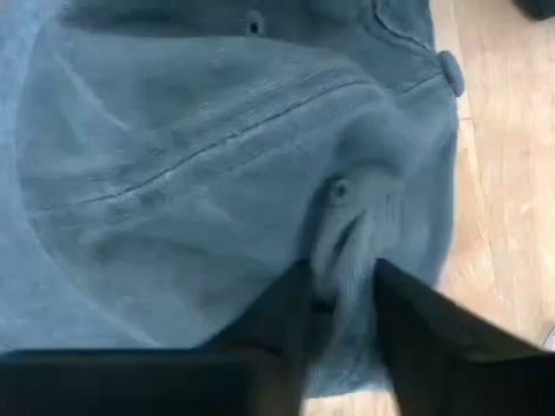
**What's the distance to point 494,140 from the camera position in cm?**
13.8

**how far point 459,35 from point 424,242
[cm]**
8.0

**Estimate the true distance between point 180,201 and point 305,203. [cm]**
4.0

